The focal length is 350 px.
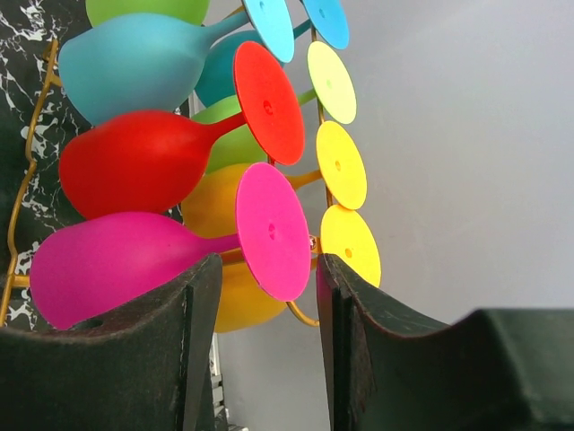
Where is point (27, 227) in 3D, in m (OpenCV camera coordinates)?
(-0.290, 0.010, 0.389)

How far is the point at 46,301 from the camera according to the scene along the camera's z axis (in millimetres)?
219

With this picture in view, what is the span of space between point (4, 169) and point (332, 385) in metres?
0.44

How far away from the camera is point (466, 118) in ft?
1.26

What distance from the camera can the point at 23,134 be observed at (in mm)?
406

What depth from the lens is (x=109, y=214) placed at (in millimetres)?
246

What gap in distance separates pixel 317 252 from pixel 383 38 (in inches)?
14.20

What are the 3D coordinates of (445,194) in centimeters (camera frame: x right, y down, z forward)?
(17.5, -2.7, 39.1)

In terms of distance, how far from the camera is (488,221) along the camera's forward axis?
0.36m

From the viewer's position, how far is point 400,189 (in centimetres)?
42.4

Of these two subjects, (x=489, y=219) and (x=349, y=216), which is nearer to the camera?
(x=349, y=216)

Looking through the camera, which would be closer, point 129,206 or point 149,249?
point 149,249

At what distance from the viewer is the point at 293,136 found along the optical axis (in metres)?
0.23

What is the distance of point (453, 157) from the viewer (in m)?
0.39

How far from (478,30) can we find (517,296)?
291 mm

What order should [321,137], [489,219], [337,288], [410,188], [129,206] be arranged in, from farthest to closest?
[410,188]
[489,219]
[321,137]
[129,206]
[337,288]

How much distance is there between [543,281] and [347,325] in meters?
0.33
